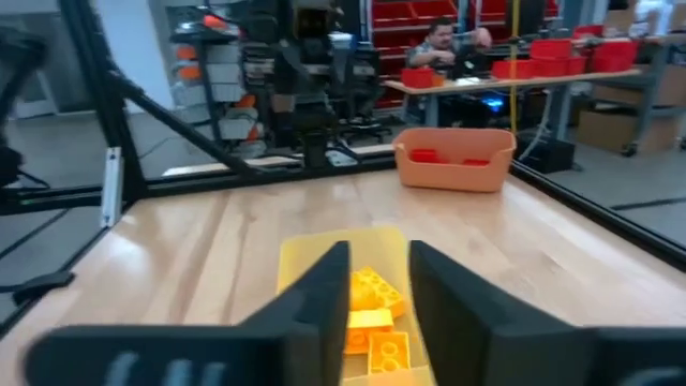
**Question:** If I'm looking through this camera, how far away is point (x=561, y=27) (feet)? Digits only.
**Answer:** 13.8

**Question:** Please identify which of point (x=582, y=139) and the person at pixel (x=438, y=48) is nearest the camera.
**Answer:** person at pixel (x=438, y=48)

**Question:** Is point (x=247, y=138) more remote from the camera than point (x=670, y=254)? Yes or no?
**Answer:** Yes

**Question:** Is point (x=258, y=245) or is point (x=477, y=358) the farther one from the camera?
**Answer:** point (x=258, y=245)

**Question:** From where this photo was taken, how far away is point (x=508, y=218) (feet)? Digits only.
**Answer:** 1.7

